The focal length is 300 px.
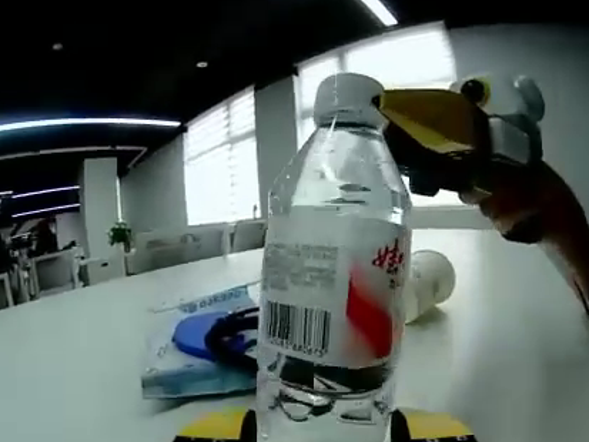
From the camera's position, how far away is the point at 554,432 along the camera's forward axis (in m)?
0.083

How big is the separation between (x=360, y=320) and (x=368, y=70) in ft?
10.120

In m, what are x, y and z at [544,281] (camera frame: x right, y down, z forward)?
(0.398, 0.082, 0.354)

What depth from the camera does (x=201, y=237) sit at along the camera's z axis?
135.5 cm

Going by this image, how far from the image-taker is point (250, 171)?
3.621m

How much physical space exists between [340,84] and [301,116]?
128.15 inches

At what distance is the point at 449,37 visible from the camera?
212.4 centimetres

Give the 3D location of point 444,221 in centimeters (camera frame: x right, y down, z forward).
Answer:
(120.1, -2.3, 223.3)

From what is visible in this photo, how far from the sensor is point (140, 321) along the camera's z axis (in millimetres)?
399

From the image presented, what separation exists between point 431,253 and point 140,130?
17.200 ft

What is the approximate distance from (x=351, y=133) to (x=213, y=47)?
140.58 inches

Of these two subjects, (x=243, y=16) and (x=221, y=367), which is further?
(x=243, y=16)

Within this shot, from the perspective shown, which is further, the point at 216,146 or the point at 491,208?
the point at 216,146

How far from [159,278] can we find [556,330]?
89.4cm

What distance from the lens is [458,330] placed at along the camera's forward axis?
0.253 m

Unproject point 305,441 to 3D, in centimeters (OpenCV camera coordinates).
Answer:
(0.2, 8.0, 8.9)

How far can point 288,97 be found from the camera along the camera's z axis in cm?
323.4

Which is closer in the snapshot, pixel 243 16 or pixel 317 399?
pixel 317 399

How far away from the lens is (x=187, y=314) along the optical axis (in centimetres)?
35.3

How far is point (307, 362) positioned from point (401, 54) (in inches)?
119.73

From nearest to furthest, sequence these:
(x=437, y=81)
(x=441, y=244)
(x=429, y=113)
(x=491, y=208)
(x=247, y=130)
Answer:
(x=429, y=113) < (x=491, y=208) < (x=441, y=244) < (x=437, y=81) < (x=247, y=130)

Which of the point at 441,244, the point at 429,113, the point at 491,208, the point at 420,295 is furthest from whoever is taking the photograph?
the point at 441,244

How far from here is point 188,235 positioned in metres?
1.325
